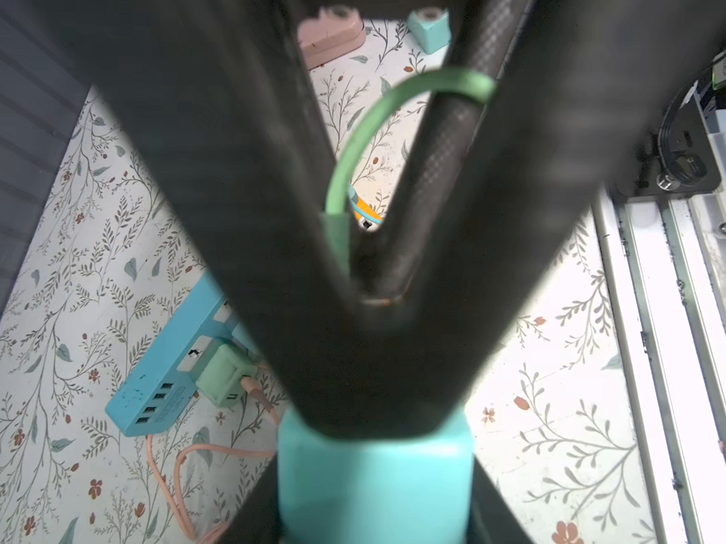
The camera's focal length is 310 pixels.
**Please report the distance between the lens and point 691,365. In inches, please. No need to be exact.**
approximately 8 in

**Distance of point 197,383 from the lens (inches)? No need to be exact.**
approximately 11 in

**From the camera's point of view, is point 223,484 more than 24 in away? Write 1 for yes and 0 for no.**
0

